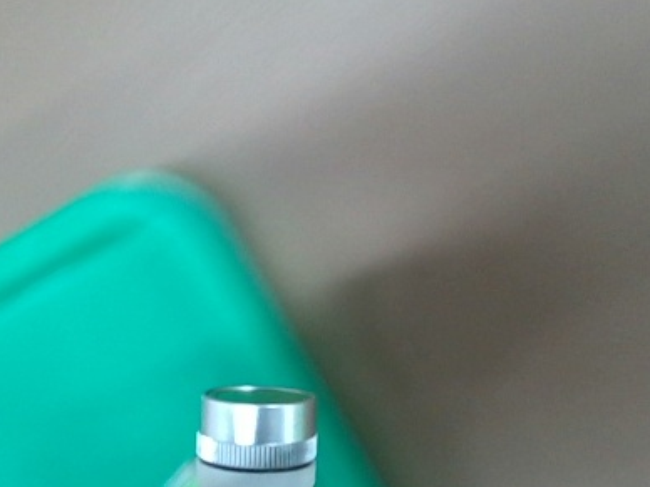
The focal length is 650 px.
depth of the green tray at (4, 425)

11.5 inches

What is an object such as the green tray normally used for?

Holding or carrying items

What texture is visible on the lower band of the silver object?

The band is covered with fine vertical ridges.

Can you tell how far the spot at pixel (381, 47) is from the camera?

9.8 inches

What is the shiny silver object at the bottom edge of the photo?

It appears to be a cylindrical metal fitting, although its exact purpose is unclear.

